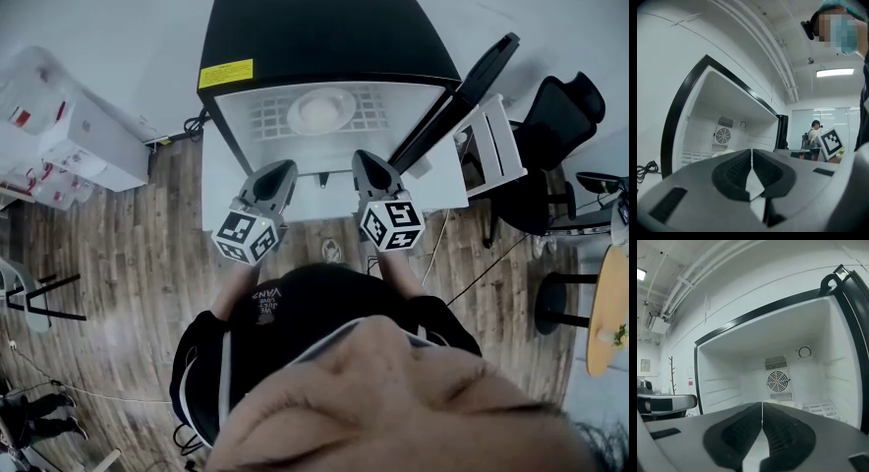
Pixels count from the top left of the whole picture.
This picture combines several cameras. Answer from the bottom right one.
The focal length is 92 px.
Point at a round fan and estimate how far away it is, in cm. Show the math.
Location: (778, 380)
Edge pixels: (770, 374), (785, 388)
Size in pixels = sqrt((785 - 770)**2 + (388 - 374)**2) = 21 px
Actual size ~ 7.8 cm
Distance from the camera = focal length * actual size / size in pixels = 92 * 7.8 / 21 = 34.2 cm
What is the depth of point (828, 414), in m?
0.17
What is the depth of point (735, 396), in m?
0.36
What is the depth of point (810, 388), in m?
0.30
